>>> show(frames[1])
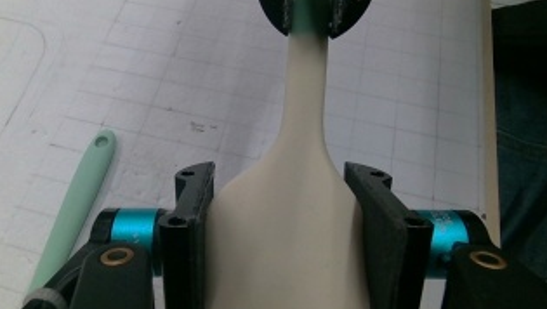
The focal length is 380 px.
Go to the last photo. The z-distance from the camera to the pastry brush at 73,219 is 18 centimetres.
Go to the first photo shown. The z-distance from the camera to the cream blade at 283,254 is 8 centimetres.
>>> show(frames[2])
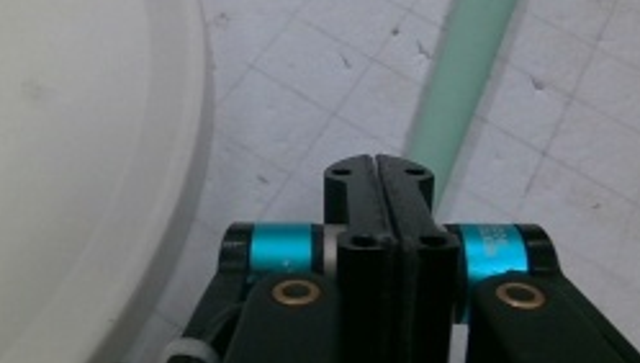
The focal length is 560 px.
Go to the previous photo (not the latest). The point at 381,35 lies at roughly 26 centimetres from the camera.
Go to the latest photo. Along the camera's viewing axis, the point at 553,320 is 7 centimetres out.
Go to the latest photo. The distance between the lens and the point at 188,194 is 11 centimetres.
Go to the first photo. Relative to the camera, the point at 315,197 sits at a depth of 8 centimetres.
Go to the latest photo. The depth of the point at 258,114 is 13 centimetres.
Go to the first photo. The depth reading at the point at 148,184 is 20 centimetres.
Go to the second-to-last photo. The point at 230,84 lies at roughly 23 centimetres from the camera.
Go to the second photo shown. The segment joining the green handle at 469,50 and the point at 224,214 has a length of 7 centimetres.
